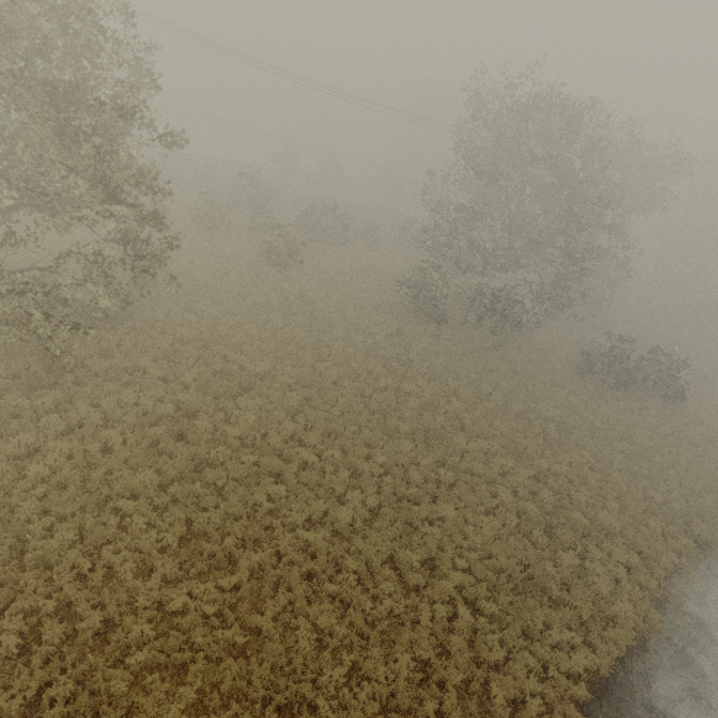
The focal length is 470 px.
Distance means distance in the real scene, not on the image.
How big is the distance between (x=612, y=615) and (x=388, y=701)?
8.49m

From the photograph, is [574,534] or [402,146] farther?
[402,146]

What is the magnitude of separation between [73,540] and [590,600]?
15.3 meters

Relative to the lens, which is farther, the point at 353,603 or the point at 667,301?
the point at 667,301

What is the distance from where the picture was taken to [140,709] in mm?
9905

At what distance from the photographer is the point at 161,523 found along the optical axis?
1343 cm

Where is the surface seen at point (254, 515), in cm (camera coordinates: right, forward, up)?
(-326, 1473, -493)

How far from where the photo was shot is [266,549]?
537 inches

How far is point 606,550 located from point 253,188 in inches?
1336

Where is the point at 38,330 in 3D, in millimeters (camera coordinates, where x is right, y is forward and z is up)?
(-10101, 15101, 899)

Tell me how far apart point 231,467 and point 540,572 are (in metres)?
10.9

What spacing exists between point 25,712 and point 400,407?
15.4m

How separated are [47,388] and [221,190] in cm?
2992

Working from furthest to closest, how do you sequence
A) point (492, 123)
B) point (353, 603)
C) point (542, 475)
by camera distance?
point (492, 123) > point (542, 475) > point (353, 603)

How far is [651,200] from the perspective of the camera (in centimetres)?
3328

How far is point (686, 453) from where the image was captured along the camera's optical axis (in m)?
24.9

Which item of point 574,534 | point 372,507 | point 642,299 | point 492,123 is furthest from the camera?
point 642,299

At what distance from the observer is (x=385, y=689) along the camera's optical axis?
1112 cm

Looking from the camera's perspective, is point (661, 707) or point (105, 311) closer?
point (661, 707)

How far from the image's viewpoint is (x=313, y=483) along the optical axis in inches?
637

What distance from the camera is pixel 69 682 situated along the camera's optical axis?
9.77 metres

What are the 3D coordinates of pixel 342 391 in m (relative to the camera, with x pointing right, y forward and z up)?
(-0.74, 21.15, -1.48)

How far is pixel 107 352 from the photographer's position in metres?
19.5
